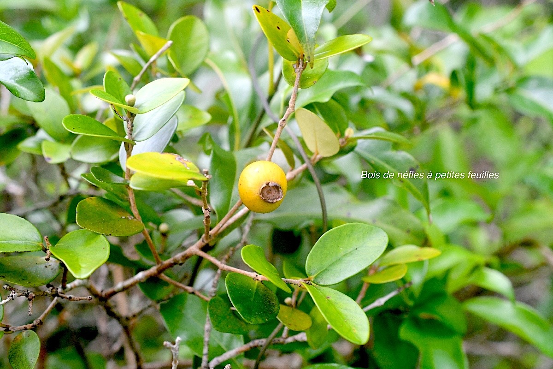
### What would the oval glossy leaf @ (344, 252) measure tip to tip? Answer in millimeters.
29 mm

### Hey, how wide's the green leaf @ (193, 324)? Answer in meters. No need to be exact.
0.02 m

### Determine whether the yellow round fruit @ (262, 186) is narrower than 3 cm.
yes

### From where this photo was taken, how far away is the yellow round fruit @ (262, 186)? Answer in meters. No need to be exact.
0.16 m

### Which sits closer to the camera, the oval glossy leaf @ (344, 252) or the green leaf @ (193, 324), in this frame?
the oval glossy leaf

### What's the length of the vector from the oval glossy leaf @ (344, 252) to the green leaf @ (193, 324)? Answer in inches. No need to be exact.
3 in

